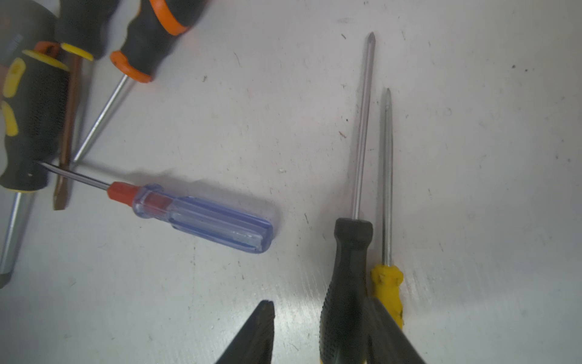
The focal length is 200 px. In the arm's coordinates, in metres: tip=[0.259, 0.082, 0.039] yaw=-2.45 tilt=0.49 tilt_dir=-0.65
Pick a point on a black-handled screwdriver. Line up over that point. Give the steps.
Black-handled screwdriver: pixel (345, 283)
Where the gripper would land: (311, 281)
Error right in the picture ≈ 0.018 m
Error up in the picture ≈ 0.008 m
Picture right, in the arm's axes = (cos(yaw), sin(yaw)) = (cos(-2.45), sin(-2.45)) = (-0.770, -0.638)
Picture up, in the arm's axes = (-sin(yaw), cos(yaw)) = (0.638, -0.770)
Move = error right × picture right + error up × picture up = 0.018 × (-0.770, -0.638) + 0.008 × (0.638, -0.770) = (-0.009, -0.018) m
Target = tip + move = (0.259, 0.082) + (-0.009, -0.018) = (0.250, 0.064) m
Distance to move = √((-0.009)² + (-0.018)²) = 0.02012 m
Lined up to begin with (within 0.02 m)? 0.02012 ≥ 0.02, so no
